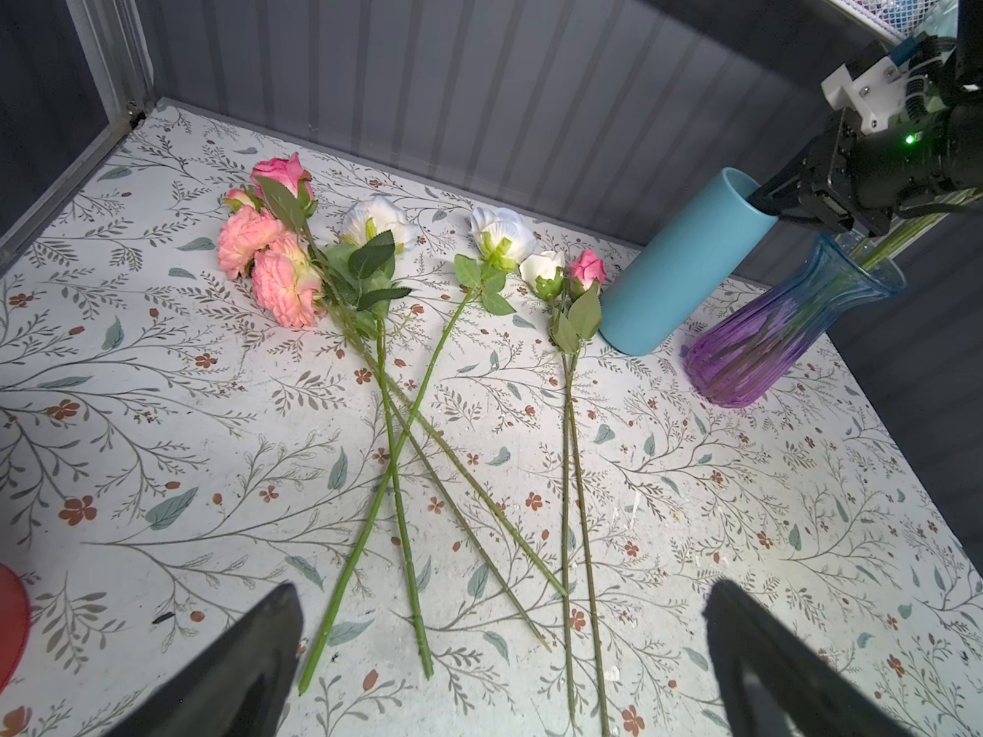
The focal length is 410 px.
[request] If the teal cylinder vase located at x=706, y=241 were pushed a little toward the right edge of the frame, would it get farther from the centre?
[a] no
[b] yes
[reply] [b]
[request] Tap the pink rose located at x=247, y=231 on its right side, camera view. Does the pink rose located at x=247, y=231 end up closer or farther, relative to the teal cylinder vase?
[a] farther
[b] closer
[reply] [a]
